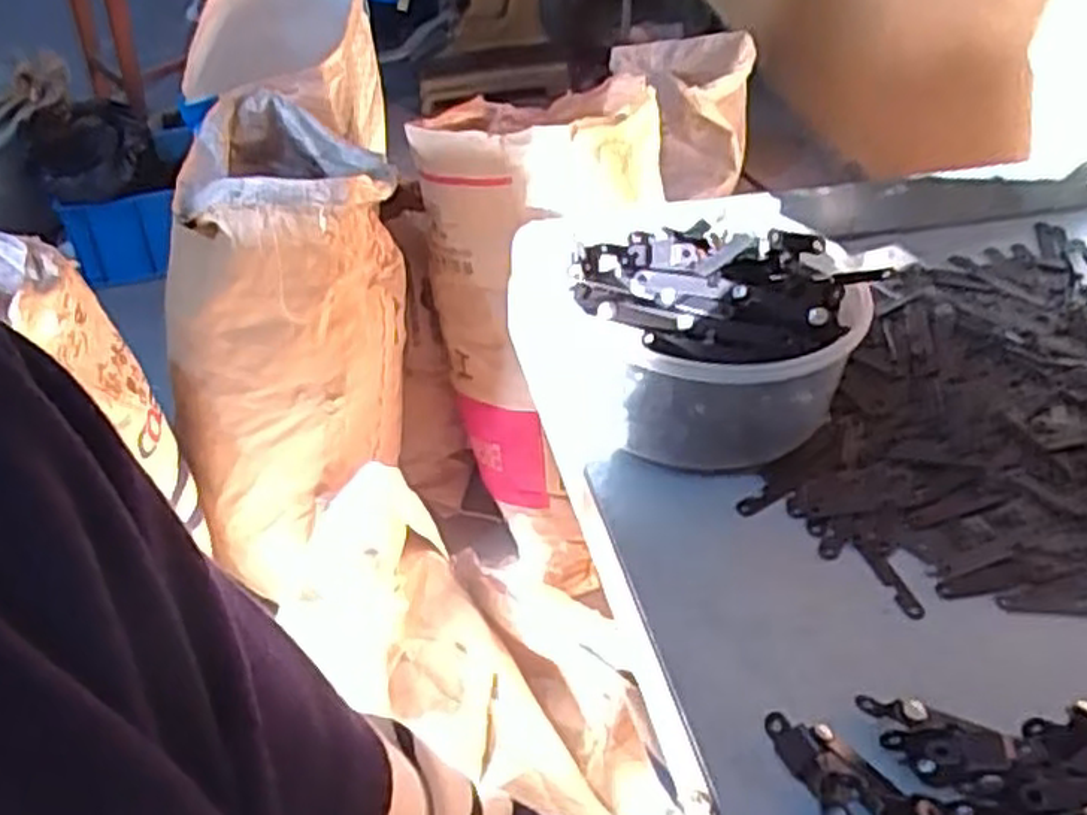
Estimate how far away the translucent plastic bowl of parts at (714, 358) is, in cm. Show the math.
Edge pixels: (569, 269), (899, 267)
Actual size ≈ 17.1 cm
Size in pixels = √((899 − 569)² + (269 − 267)²) = 330 px
Focal length ≈ 960 px
Depth = focal length × actual size / size in pixels = 960 × 17.1 / 330 = 49.7 cm
